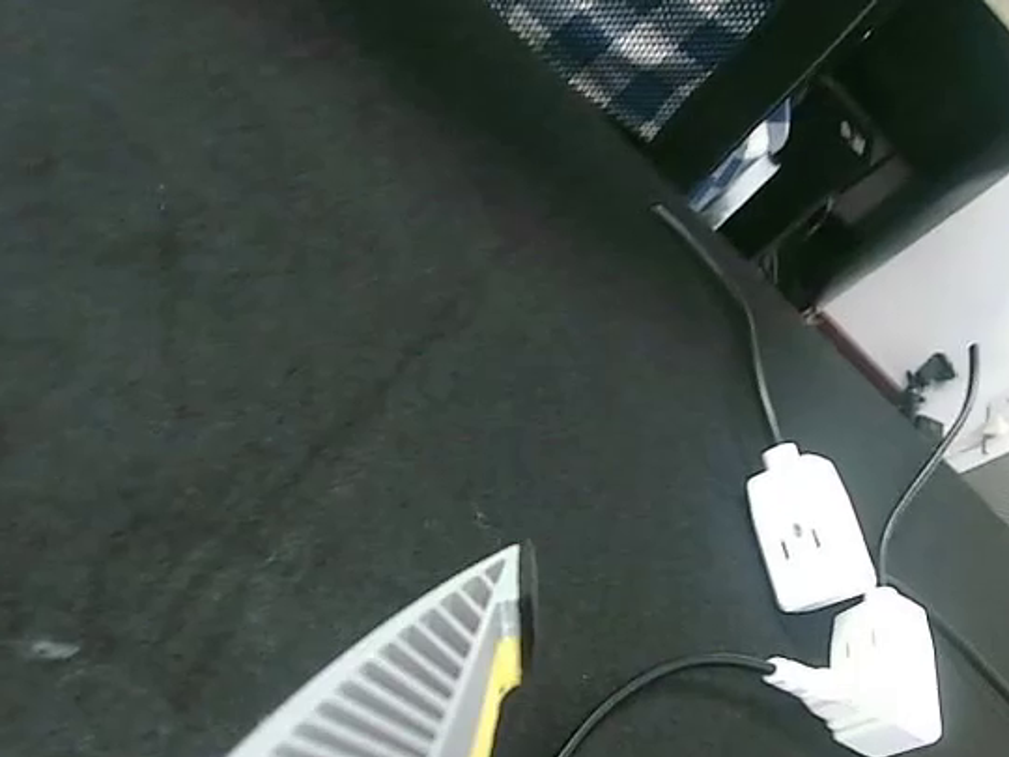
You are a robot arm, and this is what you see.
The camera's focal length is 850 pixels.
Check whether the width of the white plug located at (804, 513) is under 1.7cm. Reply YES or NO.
NO
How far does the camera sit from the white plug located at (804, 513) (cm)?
28.6cm
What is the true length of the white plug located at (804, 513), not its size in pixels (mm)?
58mm
